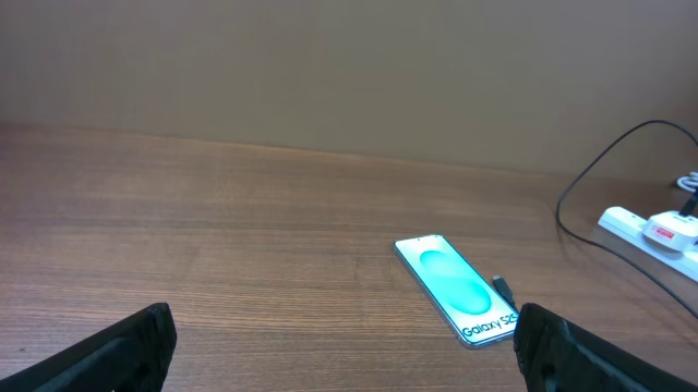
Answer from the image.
length the phone at (x=481, y=317) please
I make the phone at (x=481, y=317) about 14.3 centimeters.
